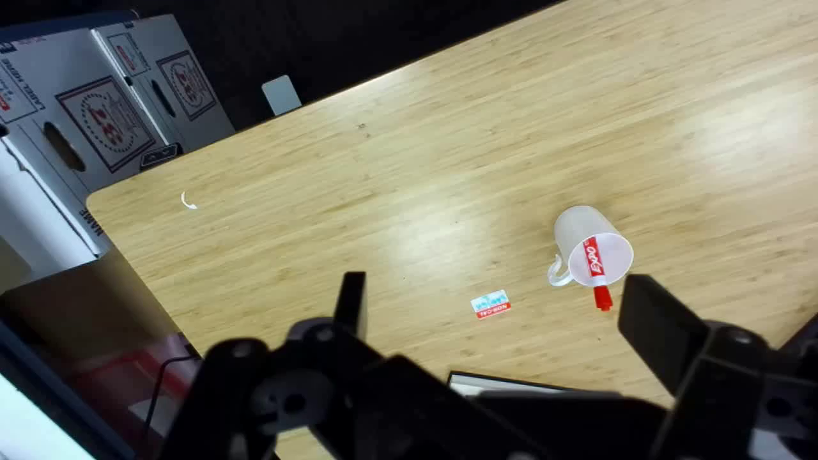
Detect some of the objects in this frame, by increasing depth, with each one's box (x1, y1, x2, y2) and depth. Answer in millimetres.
1. red expo marker: [583, 236, 613, 311], 545 mm
2. white mug: [548, 206, 633, 286], 567 mm
3. red and blue sticker: [471, 289, 511, 319], 685 mm
4. white cardboard box: [0, 29, 165, 255], 807 mm
5. white cardboard box: [91, 15, 235, 153], 1089 mm

